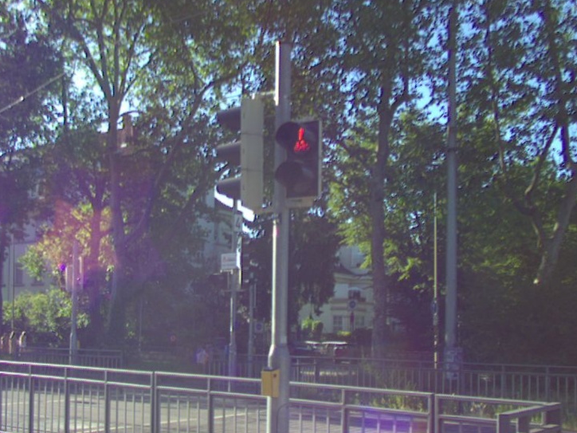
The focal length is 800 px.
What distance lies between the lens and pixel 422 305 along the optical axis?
47.5 metres

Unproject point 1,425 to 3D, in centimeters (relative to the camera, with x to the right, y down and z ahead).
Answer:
(-412, 292, 1080)

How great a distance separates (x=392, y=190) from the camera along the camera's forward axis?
2550 cm

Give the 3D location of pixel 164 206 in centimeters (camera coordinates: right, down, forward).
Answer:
(-442, -36, 2831)

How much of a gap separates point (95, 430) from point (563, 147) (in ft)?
64.4

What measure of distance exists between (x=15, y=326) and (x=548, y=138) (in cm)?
3744

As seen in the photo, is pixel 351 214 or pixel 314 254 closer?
pixel 351 214

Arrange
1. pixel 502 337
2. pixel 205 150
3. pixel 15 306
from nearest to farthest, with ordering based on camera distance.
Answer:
pixel 502 337
pixel 205 150
pixel 15 306

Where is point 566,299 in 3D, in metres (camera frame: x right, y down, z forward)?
(7.48, 2.31, 23.80)

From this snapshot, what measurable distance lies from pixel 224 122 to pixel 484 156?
73.6ft

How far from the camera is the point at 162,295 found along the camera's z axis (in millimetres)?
47526

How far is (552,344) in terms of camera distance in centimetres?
2309

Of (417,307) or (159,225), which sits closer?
(159,225)

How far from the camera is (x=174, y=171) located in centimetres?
3383

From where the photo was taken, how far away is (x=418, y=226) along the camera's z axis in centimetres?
4879

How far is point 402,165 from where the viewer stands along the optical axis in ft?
99.1

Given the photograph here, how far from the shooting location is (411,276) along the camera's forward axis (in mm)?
47553

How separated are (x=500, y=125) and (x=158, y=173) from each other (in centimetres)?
1329

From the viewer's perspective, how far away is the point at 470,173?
85.0 feet

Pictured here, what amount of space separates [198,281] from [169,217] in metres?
20.0

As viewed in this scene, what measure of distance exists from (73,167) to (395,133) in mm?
15421

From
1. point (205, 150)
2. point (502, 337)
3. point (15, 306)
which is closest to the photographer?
point (502, 337)

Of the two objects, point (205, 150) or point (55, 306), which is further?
point (55, 306)
